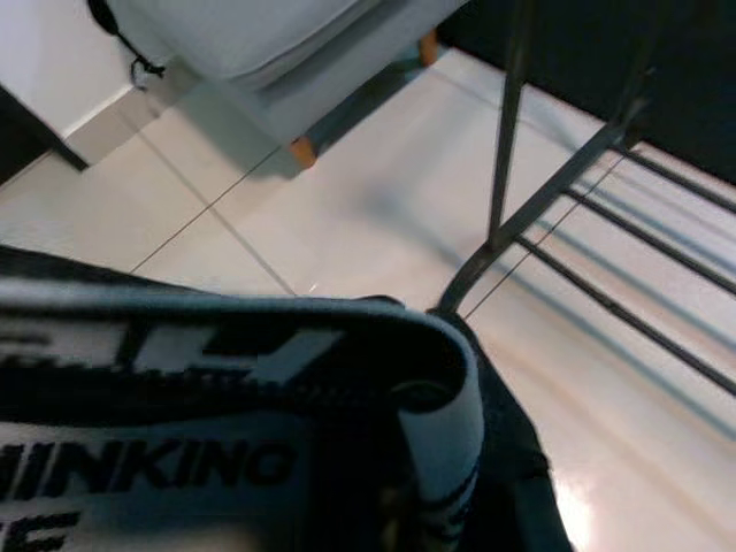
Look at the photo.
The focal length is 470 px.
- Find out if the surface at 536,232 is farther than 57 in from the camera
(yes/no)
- no
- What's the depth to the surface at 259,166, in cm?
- Around 92.7 cm.
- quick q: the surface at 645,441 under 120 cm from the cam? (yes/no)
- yes
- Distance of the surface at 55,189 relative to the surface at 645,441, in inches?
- 46.5 in or so.
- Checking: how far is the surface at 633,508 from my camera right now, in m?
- Its depth is about 0.553 m.
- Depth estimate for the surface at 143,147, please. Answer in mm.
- Its depth is about 1017 mm.
